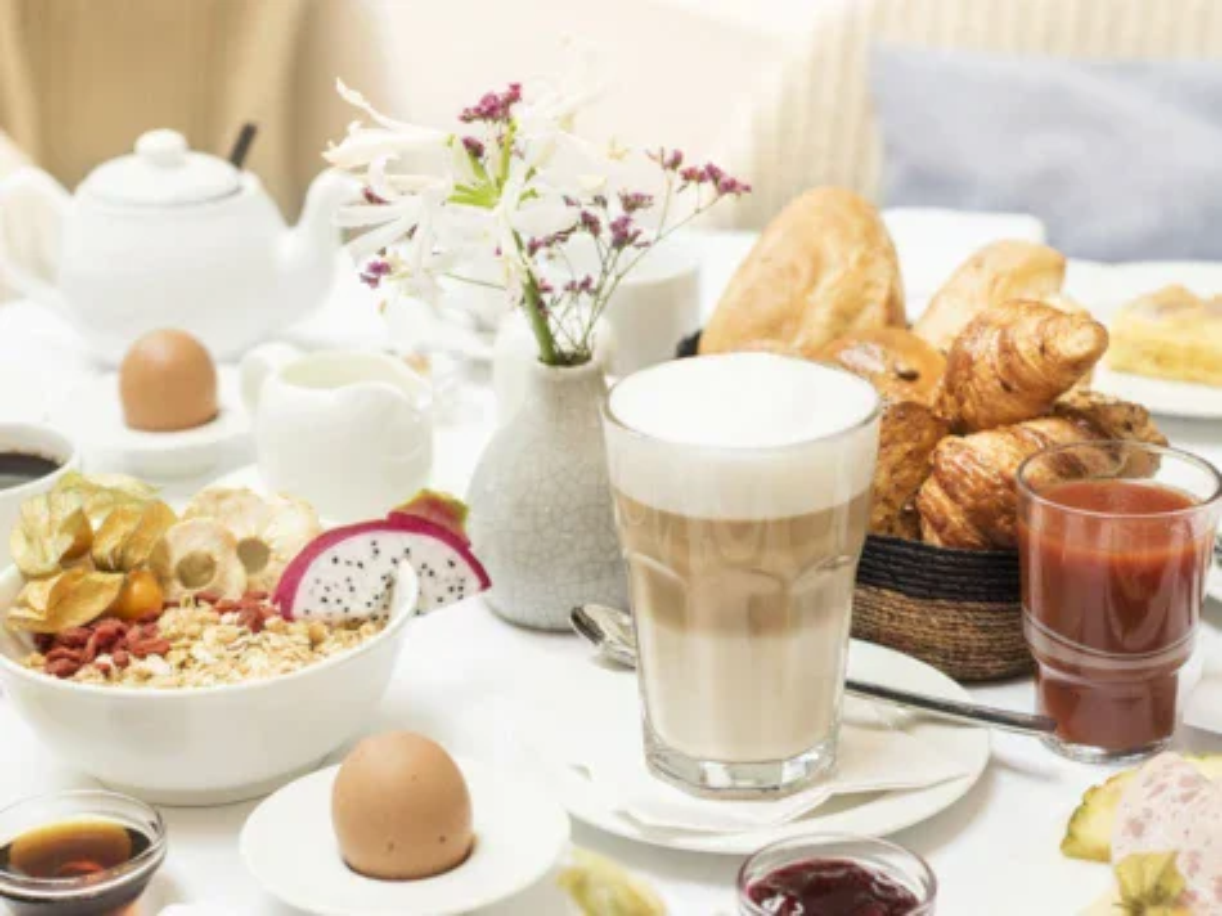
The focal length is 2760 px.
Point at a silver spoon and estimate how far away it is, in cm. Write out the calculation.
Position in the image: (971, 714)
Opposite edges: (569, 621), (1053, 729)
Size in pixels = √((1053 − 569)² + (729 − 621)²) = 496 px
Real size ≈ 17.5 cm
Depth = focal length × real size ÷ size in pixels = 2760 × 17.5 ÷ 496 = 97.4 cm
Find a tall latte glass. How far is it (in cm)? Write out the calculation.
Position in the image: (739, 559)
Opposite edges: (739, 791), (744, 353)
Size in pixels = √((744 − 739)² + (791 − 353)²) = 438 px
Real size ≈ 14.0 cm
Depth = focal length × real size ÷ size in pixels = 2760 × 14.0 ÷ 438 = 88.2 cm
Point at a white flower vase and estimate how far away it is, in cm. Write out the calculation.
Position in the image: (549, 503)
Opposite edges: (544, 629), (554, 369)
Size in pixels = √((554 − 544)² + (629 − 369)²) = 260 px
Real size ≈ 9.5 cm
Depth = focal length × real size ÷ size in pixels = 2760 × 9.5 ÷ 260 = 100.8 cm
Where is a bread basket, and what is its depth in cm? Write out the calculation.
Position in the image: (937, 603)
Opposite edges: (677, 356), (1027, 670)
Size in pixels = √((1027 − 677)² + (670 − 356)²) = 470 px
Real size ≈ 16.4 cm
Depth = focal length × real size ÷ size in pixels = 2760 × 16.4 ÷ 470 = 96.3 cm
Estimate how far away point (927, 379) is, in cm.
104.5
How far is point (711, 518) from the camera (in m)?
0.87
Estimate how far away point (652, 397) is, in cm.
89.7
